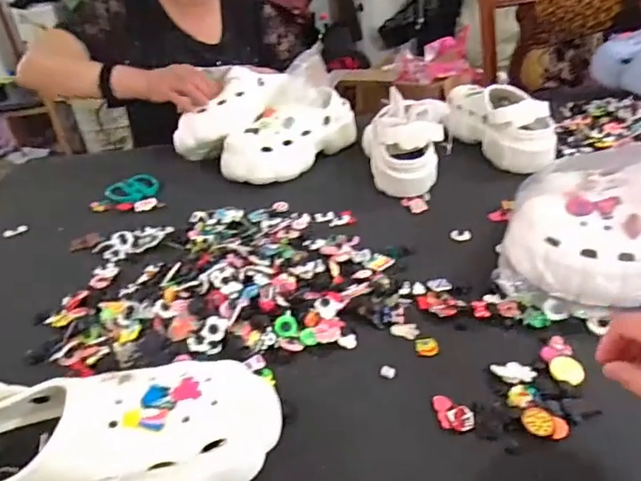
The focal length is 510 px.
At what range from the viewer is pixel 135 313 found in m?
0.599

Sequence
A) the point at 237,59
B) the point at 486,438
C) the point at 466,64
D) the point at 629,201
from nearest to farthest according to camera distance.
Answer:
1. the point at 486,438
2. the point at 629,201
3. the point at 237,59
4. the point at 466,64

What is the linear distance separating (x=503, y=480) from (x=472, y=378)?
0.332 ft

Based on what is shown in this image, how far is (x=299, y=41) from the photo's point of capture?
2.676 m

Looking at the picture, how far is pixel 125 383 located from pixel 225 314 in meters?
0.171

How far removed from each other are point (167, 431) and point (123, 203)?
53.3cm

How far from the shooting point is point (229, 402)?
0.410 meters

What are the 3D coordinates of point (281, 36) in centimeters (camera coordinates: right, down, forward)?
(-8.7, -45.2, 113.4)

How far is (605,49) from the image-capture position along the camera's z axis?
1.011m

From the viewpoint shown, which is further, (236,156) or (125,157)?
(125,157)

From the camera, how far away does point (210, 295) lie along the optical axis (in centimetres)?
60.0

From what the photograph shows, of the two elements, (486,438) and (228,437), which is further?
(486,438)

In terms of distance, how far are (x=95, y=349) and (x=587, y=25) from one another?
1059 mm

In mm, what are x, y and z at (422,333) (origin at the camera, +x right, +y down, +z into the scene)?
(110, 100, 551)

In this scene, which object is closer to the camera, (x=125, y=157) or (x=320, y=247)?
(x=320, y=247)

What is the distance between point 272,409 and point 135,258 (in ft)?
1.207

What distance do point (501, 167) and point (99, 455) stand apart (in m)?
0.711

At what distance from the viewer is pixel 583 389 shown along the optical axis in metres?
0.465

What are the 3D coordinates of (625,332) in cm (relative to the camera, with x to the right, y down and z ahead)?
(23.3, 7.0, 39.1)

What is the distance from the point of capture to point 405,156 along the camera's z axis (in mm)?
802

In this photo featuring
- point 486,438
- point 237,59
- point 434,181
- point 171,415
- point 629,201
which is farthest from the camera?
point 237,59

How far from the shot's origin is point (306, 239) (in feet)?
2.335

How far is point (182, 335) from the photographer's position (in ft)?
1.838
